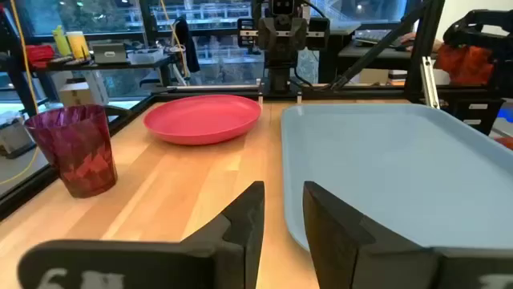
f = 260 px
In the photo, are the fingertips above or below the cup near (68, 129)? Below.
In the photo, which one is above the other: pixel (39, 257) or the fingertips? The fingertips.
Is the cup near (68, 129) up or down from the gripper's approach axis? Down.
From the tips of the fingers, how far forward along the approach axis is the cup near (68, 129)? About 8.3 in.
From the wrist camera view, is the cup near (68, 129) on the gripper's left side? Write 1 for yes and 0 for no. 1
